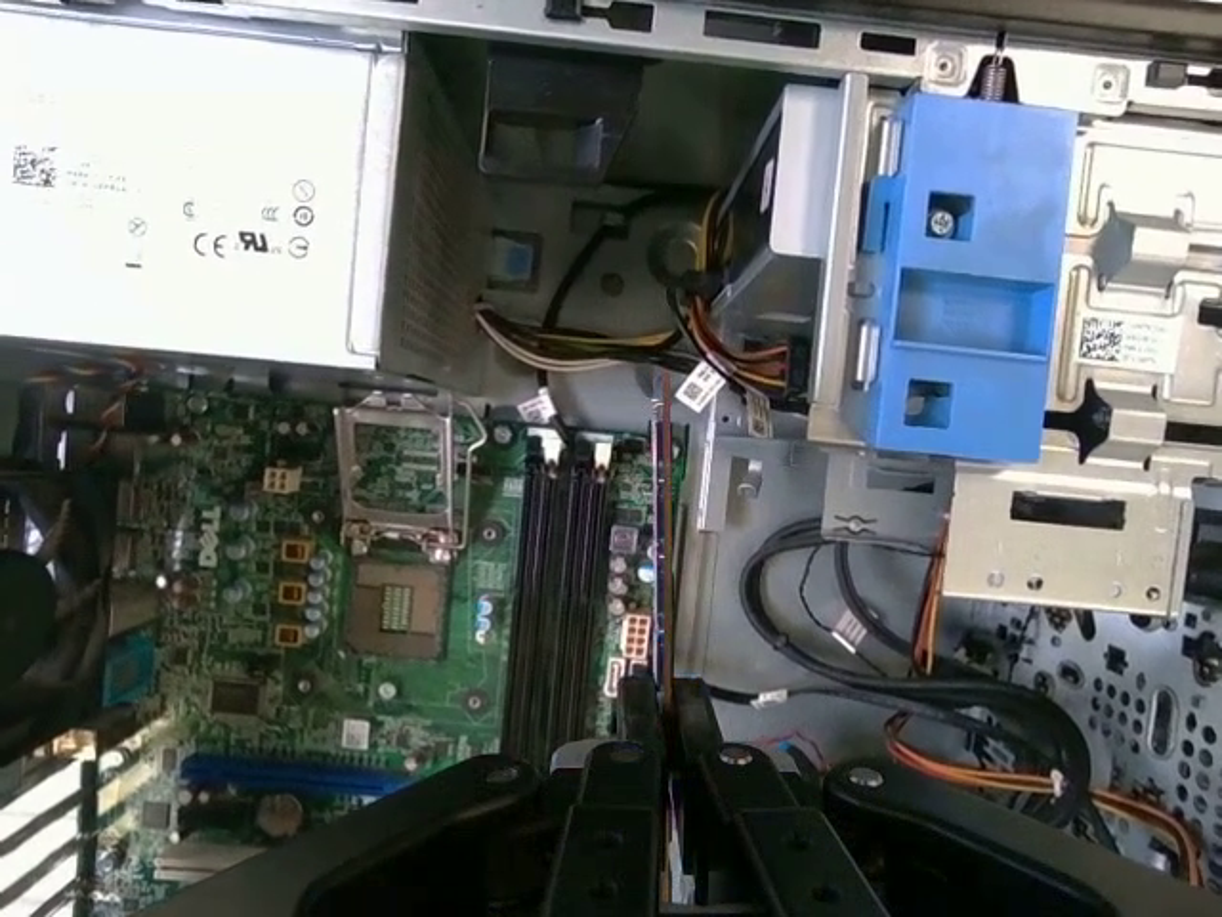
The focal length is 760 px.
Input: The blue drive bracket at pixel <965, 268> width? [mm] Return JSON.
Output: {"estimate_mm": 46}
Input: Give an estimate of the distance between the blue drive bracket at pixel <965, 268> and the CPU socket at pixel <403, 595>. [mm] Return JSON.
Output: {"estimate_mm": 252}
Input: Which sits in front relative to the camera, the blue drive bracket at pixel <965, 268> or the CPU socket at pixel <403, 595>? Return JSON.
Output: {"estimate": "blue drive bracket"}
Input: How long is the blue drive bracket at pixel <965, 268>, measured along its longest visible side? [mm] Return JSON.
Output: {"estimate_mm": 81}
